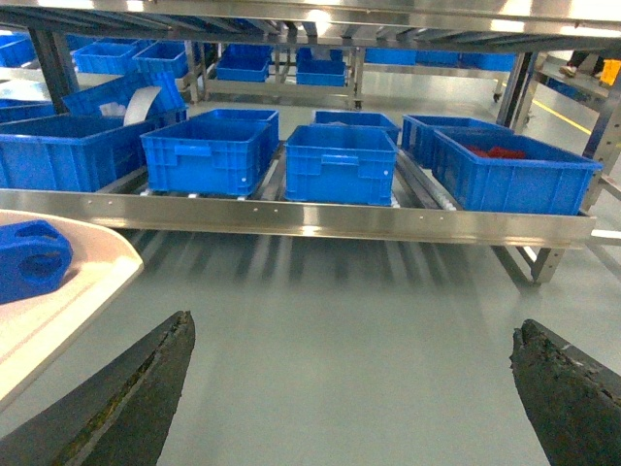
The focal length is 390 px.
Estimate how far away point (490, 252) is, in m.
1.534
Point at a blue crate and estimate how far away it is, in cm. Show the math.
Position in the image: (337, 164)
Edge pixels: (286, 161), (393, 167)
Size in pixels = sqrt((393 - 286)^2 + (167 - 161)^2) = 107 px
Actual size ≈ 29.6 cm
Depth = focal length * actual size / size in pixels = 390 * 29.6 / 107 = 107.9 cm
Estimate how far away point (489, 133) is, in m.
1.462
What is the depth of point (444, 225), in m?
1.094
